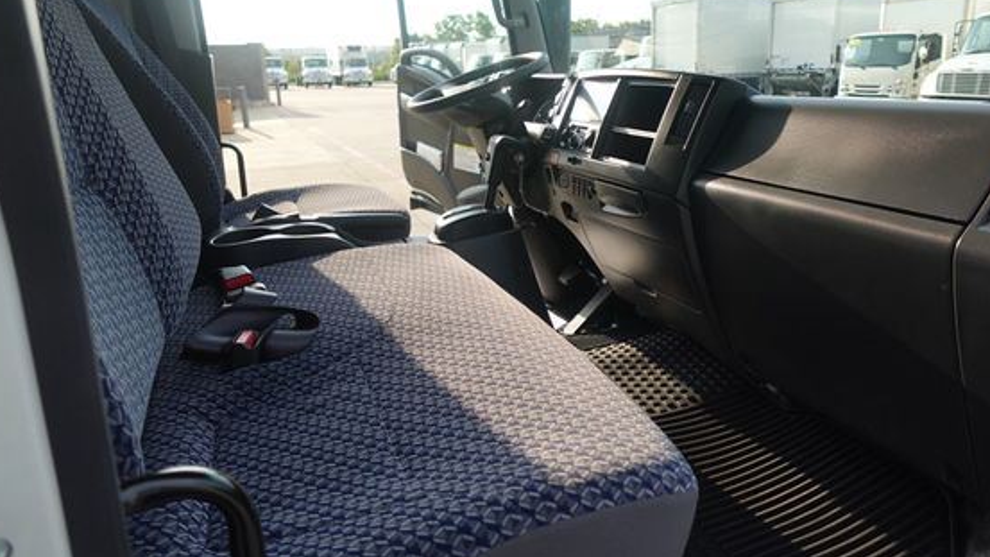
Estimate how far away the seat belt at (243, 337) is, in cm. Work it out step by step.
Edge pixels: (183, 347), (321, 323)
True size ~ 21.5 cm
Size in pixels = sqrt((321 - 183)**2 + (347 - 323)**2) = 140 px
Focal length ~ 640 px
Distance = focal length * true size / size in pixels = 640 * 21.5 / 140 = 98.3 cm
